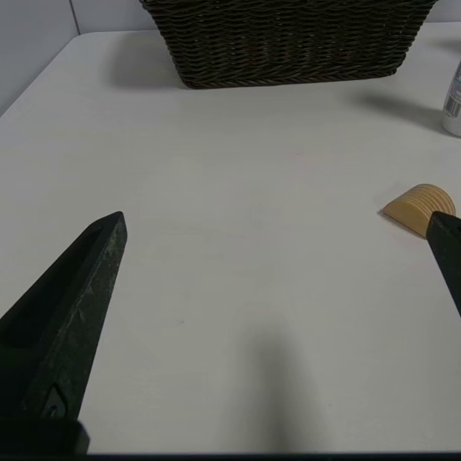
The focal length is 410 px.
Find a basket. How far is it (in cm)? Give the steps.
Position in the image: (241, 42)
Opposite edges: (166, 44), (410, 44)
Apparent size = 410 - 166 = 244 px
Physical size: about 23.6 cm
Depth = focal length * physical size / apparent size = 410 * 23.6 / 244 = 39.7 cm
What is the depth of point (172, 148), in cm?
34.9
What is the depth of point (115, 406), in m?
0.188
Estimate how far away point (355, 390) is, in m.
0.189
